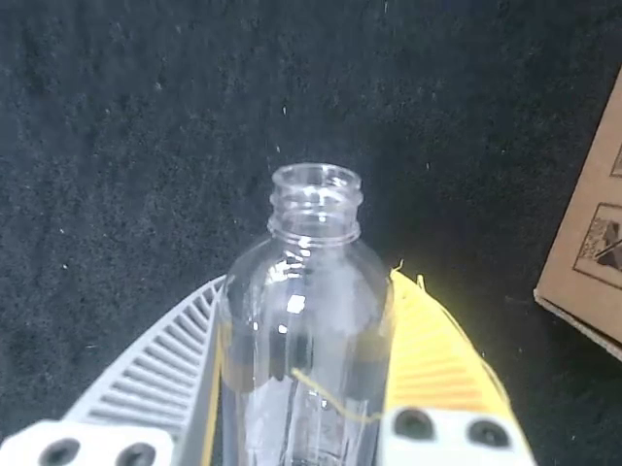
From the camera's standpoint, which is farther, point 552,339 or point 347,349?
point 552,339

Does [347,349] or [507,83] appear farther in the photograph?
[507,83]

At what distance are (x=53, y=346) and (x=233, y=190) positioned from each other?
0.088 metres

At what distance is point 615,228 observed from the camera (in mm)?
136

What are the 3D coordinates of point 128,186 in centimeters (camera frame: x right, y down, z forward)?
(-5.9, -1.4, 15.4)

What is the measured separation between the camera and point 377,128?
15.1cm

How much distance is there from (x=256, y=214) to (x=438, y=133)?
2.71 inches

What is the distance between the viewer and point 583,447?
0.170 metres

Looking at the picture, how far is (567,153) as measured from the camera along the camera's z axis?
0.153 metres

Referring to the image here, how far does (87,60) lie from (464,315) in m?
0.157

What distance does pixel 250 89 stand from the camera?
14.9 cm

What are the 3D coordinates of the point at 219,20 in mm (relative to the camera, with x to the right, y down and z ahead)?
(-26, -68, 145)

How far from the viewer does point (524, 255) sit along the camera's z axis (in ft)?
0.520

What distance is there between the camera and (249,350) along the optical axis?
107 mm

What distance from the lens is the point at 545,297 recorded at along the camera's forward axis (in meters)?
0.158

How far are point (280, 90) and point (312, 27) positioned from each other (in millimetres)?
23

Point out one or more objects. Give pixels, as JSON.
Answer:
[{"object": "uncapped bottle", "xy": [313, 234]}]
